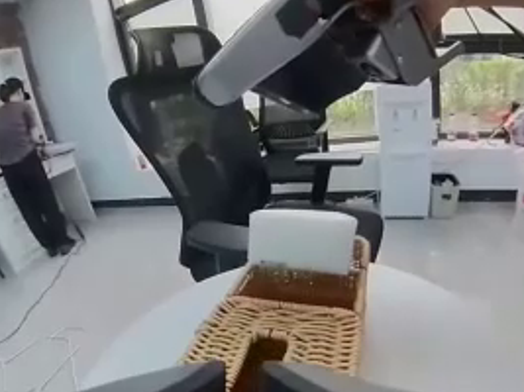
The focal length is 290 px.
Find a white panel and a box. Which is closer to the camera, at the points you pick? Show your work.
White panel: pixel (305, 238), depth ≈ 28.2 cm
Box: pixel (279, 340), depth ≈ 22.3 cm
Compare the depths: 22.3 < 28.2
Answer: box
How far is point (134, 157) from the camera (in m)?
2.835
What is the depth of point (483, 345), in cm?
27.0
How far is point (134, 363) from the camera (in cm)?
33.5
